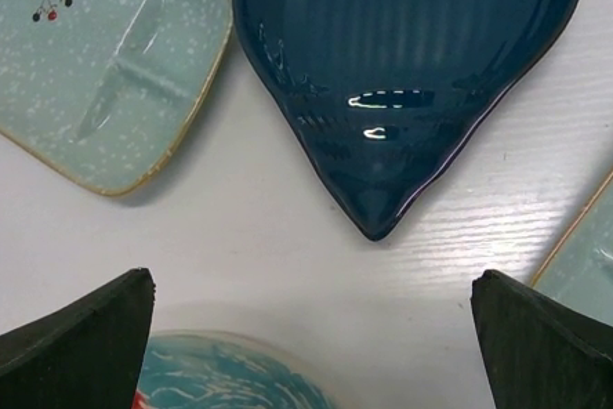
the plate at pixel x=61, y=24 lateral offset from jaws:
left 156 mm
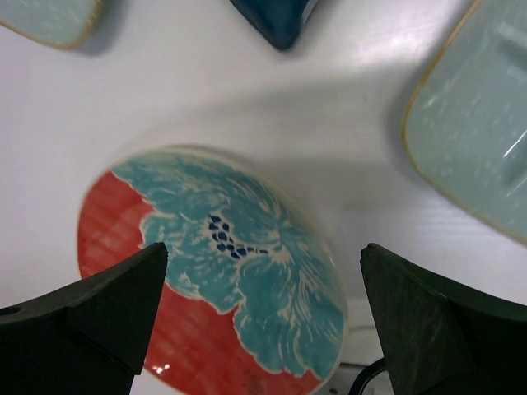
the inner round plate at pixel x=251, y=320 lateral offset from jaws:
left 11 mm
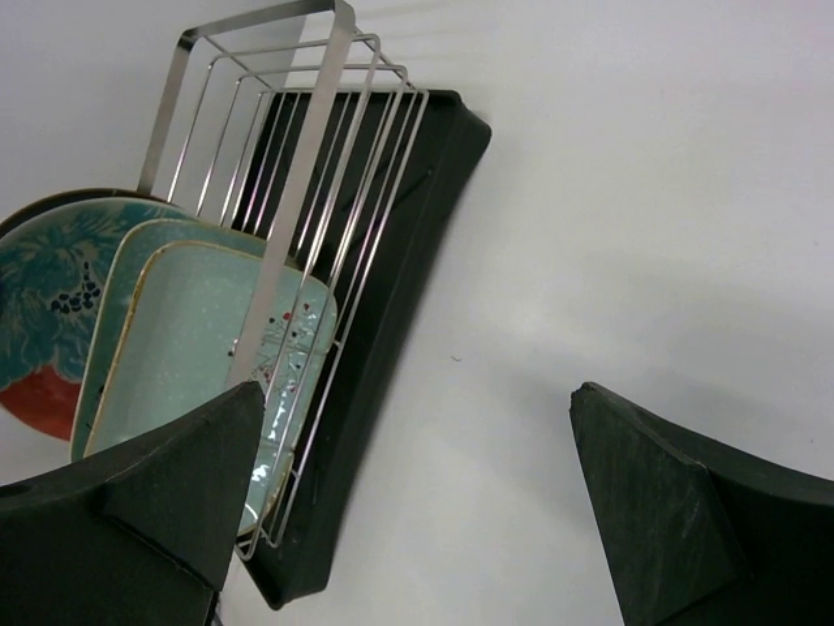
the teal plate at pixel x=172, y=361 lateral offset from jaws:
left 171 mm
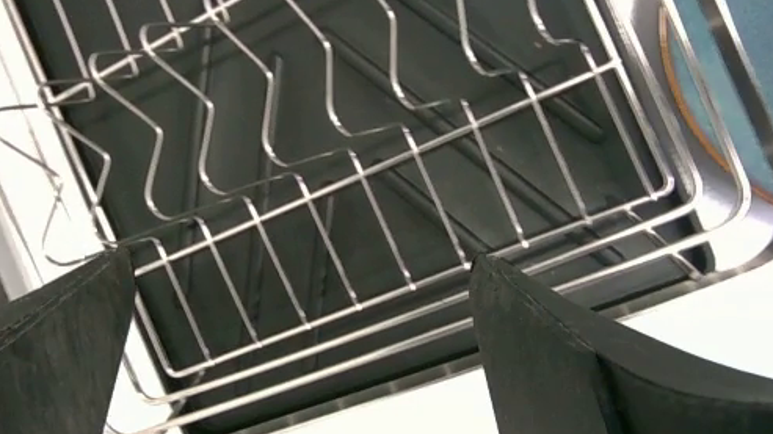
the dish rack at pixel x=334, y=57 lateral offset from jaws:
right 12 mm
